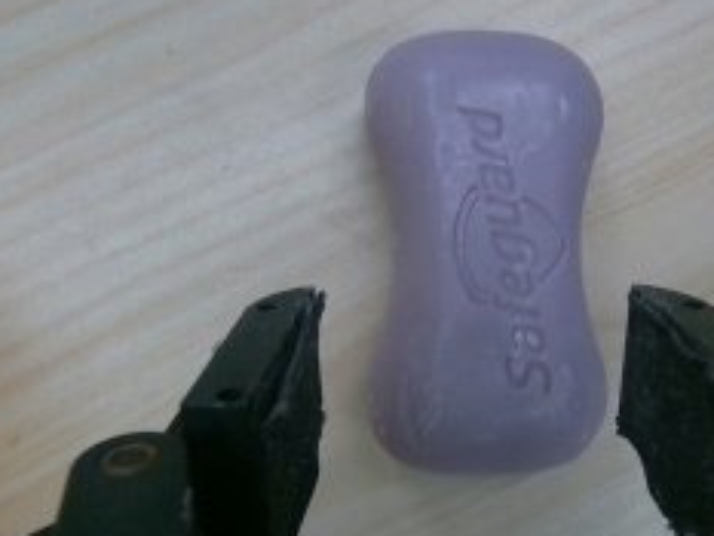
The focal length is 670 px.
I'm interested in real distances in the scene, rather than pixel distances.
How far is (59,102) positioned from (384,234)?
81 mm

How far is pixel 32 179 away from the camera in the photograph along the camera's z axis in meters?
0.16

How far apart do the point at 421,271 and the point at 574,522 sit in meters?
0.08

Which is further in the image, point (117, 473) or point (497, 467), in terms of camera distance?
point (497, 467)

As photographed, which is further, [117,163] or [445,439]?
[117,163]

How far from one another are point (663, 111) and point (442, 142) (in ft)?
0.24

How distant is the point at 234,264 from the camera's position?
0.526 ft

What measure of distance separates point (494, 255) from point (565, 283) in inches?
0.63

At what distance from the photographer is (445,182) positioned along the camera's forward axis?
13.4 cm

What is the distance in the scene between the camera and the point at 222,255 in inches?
6.32

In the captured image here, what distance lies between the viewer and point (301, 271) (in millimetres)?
161

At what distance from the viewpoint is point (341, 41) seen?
16.4cm

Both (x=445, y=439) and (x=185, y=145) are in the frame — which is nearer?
(x=445, y=439)

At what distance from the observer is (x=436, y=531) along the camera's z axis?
0.16m

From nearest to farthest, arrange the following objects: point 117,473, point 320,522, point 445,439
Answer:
1. point 117,473
2. point 445,439
3. point 320,522

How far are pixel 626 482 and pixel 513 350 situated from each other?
2.43 inches

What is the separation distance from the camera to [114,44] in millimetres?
162

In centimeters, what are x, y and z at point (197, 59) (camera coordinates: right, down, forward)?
(-3.7, -4.9, 16.3)

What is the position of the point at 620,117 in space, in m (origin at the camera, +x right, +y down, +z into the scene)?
(0.068, -0.039, 0.166)

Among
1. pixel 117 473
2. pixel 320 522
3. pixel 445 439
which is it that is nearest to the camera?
pixel 117 473

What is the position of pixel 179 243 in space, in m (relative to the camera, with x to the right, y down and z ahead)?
(-0.041, -0.006, 0.160)

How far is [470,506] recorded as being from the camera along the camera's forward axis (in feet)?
0.52

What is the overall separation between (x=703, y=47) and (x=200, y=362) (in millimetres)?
151
